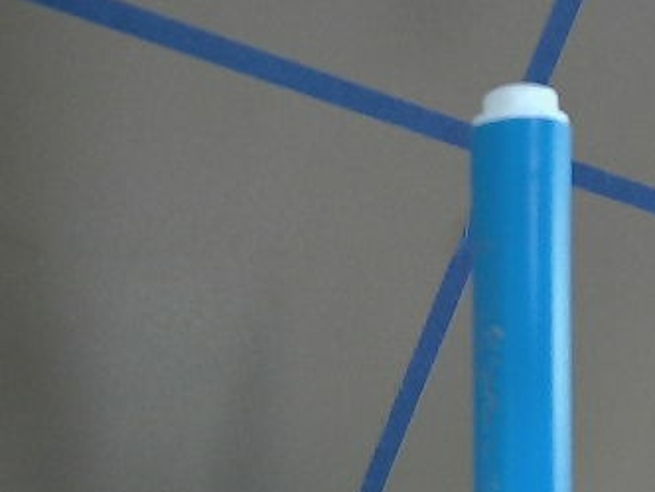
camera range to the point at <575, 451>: 40 cm.
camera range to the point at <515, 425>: 12 cm.
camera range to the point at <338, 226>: 35 cm.
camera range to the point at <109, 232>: 35 cm.
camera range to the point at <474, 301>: 13 cm.
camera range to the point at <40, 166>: 34 cm.
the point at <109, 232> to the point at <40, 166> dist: 3 cm.
